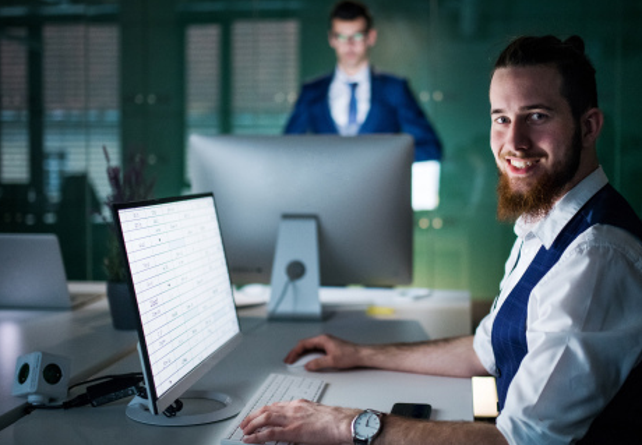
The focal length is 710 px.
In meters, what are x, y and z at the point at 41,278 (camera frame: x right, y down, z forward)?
(-0.84, 0.17, 2.18)

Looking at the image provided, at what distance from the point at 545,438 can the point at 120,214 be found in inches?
29.0

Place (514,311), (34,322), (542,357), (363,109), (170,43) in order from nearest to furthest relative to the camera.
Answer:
(542,357) < (514,311) < (34,322) < (363,109) < (170,43)

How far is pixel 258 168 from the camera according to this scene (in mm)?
2074

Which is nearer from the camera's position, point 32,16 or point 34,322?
point 34,322

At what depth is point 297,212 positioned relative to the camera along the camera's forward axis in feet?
6.86

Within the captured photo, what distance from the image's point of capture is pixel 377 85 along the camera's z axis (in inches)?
150

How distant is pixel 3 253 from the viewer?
2133 mm

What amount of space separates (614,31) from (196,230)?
3.61m

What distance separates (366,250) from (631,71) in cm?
290

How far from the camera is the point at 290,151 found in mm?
2059

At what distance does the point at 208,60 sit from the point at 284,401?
3583 millimetres

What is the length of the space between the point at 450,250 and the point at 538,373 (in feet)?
11.2

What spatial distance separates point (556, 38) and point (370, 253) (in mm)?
897

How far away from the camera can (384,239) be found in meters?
2.08

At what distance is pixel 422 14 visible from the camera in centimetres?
436

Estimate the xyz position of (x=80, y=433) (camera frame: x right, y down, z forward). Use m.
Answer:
(-0.42, 0.37, 1.27)

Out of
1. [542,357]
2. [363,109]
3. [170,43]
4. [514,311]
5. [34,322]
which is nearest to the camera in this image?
[542,357]

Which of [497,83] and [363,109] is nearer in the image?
[497,83]

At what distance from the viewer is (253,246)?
2.14 meters

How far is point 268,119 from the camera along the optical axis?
4589mm

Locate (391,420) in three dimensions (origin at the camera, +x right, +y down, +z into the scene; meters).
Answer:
(0.12, 0.33, 1.16)

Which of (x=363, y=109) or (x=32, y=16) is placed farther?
(x=32, y=16)
